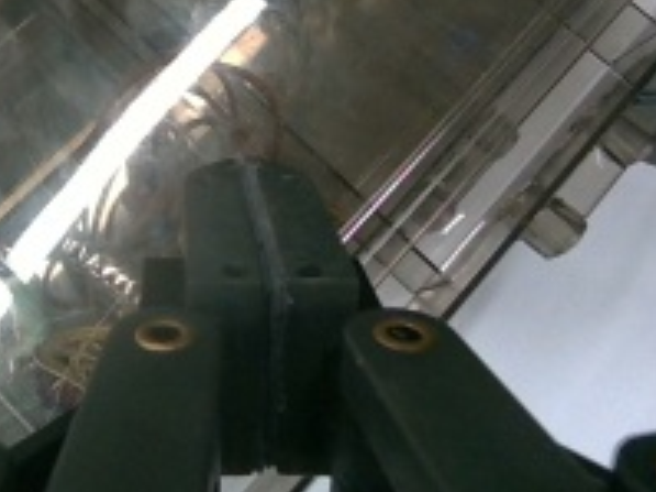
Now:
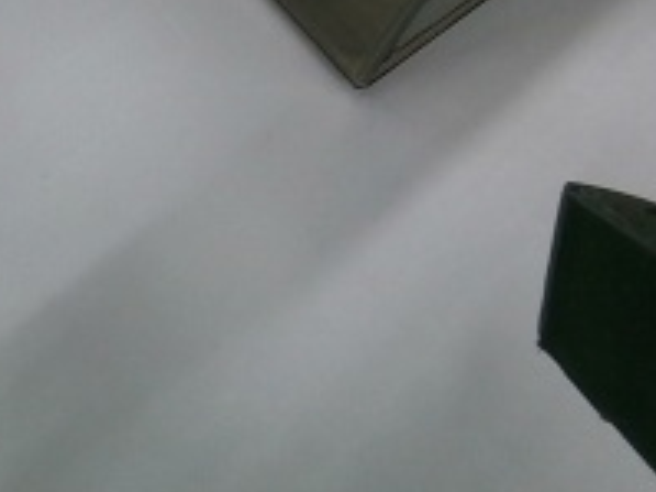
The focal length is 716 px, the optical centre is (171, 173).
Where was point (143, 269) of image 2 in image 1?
out of view
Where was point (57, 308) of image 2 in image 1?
out of view
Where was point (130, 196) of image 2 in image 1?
out of view
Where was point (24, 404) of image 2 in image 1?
out of view
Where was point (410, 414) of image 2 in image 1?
out of view
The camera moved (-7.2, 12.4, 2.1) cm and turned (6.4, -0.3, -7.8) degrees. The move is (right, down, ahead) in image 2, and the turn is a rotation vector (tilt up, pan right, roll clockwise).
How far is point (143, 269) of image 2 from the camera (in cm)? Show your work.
In image 1: out of view, so can't triangulate
Depth ≈ 14.6 cm
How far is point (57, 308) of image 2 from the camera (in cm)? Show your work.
In image 1: out of view, so can't triangulate
Depth ≈ 14.1 cm
